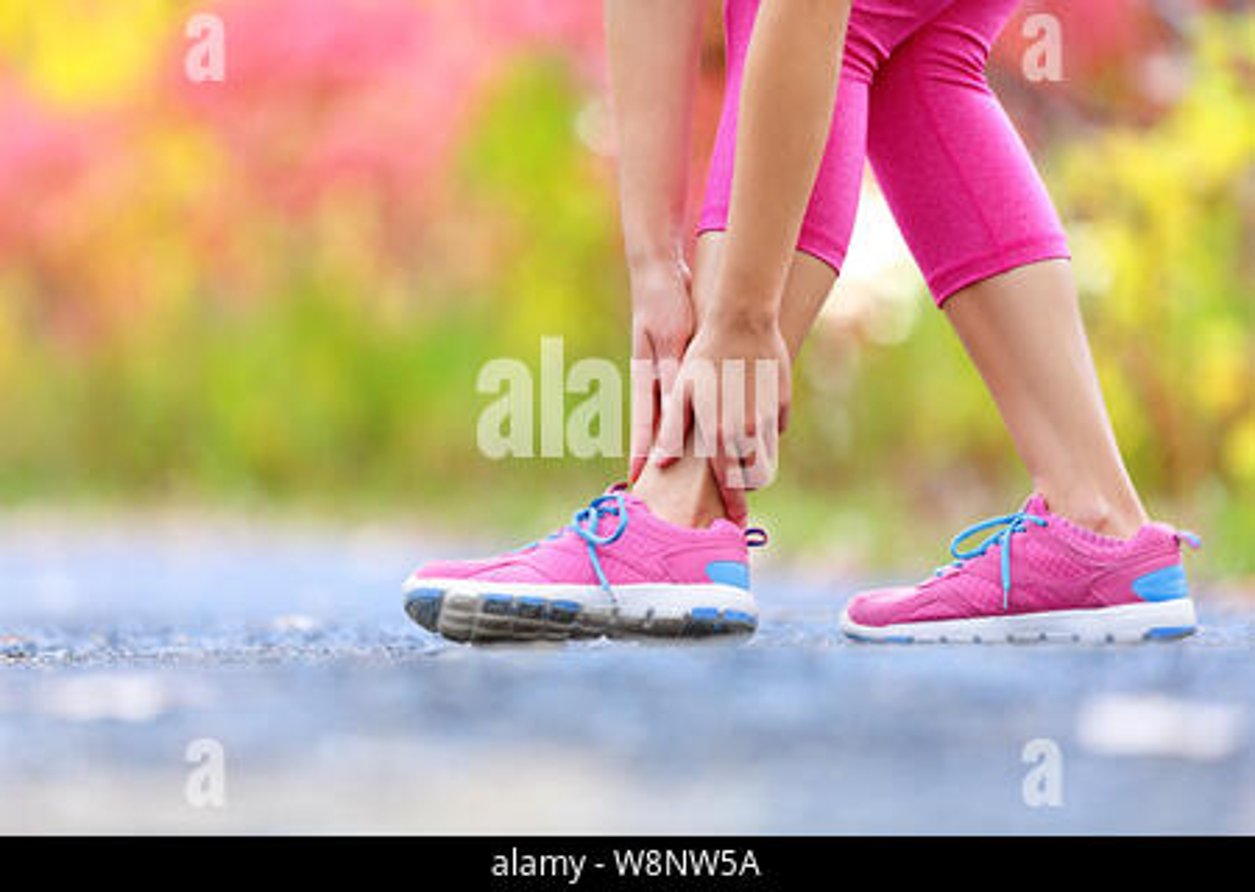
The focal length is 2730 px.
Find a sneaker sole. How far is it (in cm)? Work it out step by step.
Pixel: (1041, 625)
Endpoints: (846, 634), (1195, 620)
Size in the image = sqrt((1195 - 846)^2 + (634 - 620)^2) = 349 px
Physical size: about 26.3 cm
Distance from the camera = focal length * physical size / size in the image = 2730 * 26.3 / 349 = 205.7 cm
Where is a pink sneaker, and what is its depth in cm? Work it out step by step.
Pixel: (1038, 586)
Endpoints: (846, 609), (1183, 572)
Size in the image = sqrt((1183 - 846)^2 + (609 - 572)^2) = 339 px
Physical size: about 25.7 cm
Distance from the camera = focal length * physical size / size in the image = 2730 * 25.7 / 339 = 207.0 cm
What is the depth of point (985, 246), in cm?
205.1
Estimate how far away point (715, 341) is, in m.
1.952
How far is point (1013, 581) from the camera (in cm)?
208.0
